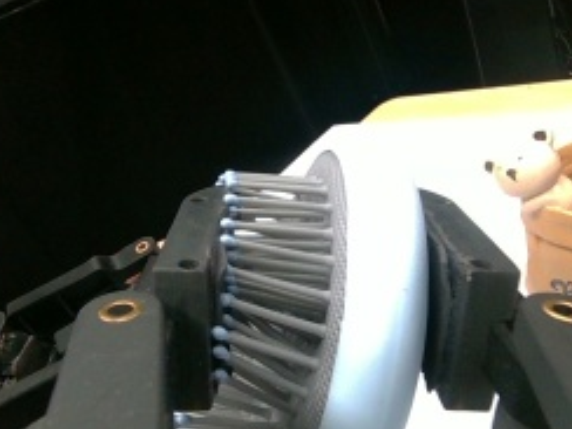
From the look of it, the bristles at (x=259, y=261) are 9 centimeters from the camera.
A straight line from the bristles at (x=259, y=261) to the spot at (x=134, y=15) would be 120 centimeters long.
The spot at (x=319, y=270) lies at roughly 9 centimeters from the camera.
The depth of the spot at (x=512, y=73) is 143 centimeters.
The distance from the camera to the spot at (x=80, y=244) is 114 centimeters.
In this image, the depth of the spot at (x=165, y=97) is roughly 122 centimeters.
